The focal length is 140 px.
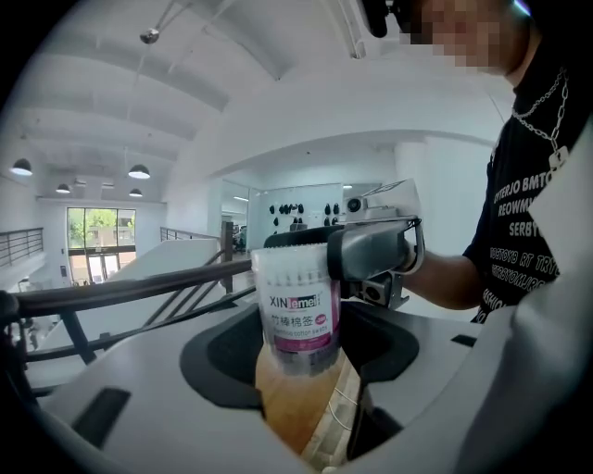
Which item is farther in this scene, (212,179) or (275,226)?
(275,226)

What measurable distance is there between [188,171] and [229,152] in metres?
1.990

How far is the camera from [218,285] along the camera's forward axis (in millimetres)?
2106

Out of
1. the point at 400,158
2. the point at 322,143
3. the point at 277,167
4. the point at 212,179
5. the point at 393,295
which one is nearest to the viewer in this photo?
the point at 393,295

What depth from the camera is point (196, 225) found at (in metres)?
2.954

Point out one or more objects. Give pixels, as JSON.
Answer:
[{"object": "cotton swab container", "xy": [294, 300]}]

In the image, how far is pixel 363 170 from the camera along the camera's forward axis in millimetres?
2860

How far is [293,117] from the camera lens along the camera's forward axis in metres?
1.366

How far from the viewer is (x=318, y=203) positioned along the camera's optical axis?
3.403 metres

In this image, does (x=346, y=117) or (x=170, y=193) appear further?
(x=170, y=193)

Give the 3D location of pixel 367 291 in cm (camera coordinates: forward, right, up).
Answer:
(14.0, 7.6, -6.0)

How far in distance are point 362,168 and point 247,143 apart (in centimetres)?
248.1

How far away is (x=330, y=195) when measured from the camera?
3255 millimetres

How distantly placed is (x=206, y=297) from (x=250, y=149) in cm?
230.8

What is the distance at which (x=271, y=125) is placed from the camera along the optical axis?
151.8 centimetres

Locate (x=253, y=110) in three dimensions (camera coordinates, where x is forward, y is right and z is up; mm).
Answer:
(1697, -704, 1982)

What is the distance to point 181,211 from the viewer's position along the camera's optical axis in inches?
137.91

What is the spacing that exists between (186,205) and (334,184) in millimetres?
4007
